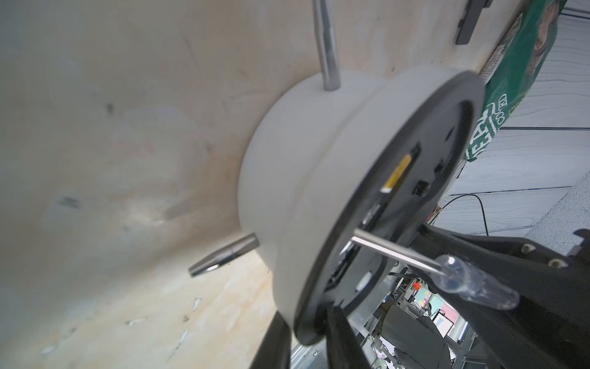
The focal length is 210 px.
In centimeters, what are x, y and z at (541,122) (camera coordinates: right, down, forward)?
(52.9, -14.8, 45.3)

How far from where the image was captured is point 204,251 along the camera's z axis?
0.090 meters

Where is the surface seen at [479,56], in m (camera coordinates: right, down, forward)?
(0.196, -0.142, 0.227)

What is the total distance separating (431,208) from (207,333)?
150mm

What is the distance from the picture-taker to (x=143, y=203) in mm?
64

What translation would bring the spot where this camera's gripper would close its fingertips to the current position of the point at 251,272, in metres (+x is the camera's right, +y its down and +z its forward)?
(-0.029, -0.007, 0.027)

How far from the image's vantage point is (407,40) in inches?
4.69

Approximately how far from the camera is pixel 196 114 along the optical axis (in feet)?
0.203

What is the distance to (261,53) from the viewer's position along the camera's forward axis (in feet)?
0.218

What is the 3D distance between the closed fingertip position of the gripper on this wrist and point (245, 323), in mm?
74

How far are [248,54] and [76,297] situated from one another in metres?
0.088

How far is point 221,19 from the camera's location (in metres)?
0.055

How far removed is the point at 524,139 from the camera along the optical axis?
0.481 m

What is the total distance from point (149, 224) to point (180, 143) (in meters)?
0.028

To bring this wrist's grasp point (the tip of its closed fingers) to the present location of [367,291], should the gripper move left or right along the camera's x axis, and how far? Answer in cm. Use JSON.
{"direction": "right", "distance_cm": 3.8}

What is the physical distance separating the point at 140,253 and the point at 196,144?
0.133 ft

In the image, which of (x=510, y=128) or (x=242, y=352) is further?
(x=510, y=128)

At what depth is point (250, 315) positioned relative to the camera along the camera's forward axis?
0.483 ft

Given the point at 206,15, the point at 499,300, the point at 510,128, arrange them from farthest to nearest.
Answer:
the point at 510,128 → the point at 499,300 → the point at 206,15

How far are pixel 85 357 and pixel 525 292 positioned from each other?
0.188 meters

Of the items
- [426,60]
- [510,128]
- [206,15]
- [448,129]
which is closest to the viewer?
[206,15]

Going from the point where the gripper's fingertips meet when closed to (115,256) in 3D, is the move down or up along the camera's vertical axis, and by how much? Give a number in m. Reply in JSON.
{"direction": "up", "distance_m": 0.032}

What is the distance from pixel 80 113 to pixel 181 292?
0.244ft

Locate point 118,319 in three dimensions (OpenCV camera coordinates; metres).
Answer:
(-0.068, 0.044, 0.076)

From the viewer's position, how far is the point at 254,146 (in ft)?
0.249

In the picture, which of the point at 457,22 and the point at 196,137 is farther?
the point at 457,22

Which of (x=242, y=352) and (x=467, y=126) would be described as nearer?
(x=467, y=126)
